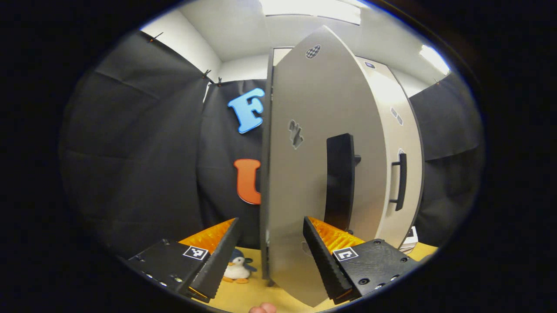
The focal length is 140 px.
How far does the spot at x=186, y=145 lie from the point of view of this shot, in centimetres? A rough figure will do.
63 centimetres.

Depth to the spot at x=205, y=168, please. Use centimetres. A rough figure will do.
71 centimetres.

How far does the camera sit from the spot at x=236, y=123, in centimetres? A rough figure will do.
85 centimetres.

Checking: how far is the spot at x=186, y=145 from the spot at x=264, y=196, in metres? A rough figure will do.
0.59 metres.

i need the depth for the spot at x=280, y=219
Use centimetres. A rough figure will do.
26 centimetres.

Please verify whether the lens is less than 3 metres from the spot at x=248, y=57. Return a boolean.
True

